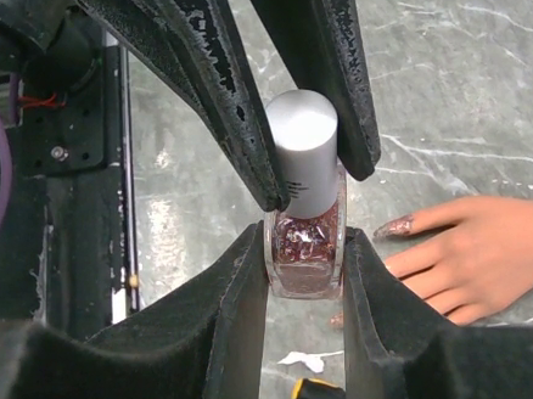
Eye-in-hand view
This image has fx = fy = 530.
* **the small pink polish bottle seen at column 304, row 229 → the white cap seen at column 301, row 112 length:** 3 cm.
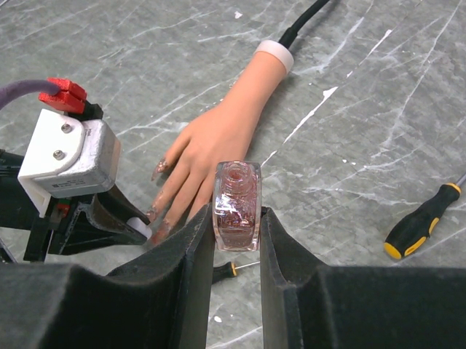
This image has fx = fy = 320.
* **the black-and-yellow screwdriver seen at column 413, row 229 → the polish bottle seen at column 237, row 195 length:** 25 cm.
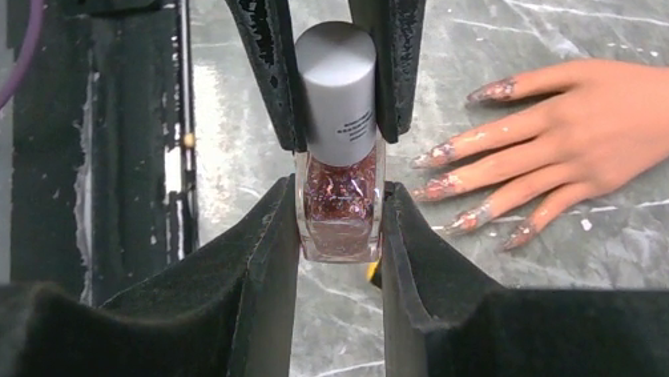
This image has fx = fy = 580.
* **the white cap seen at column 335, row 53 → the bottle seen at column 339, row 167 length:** 3 cm.
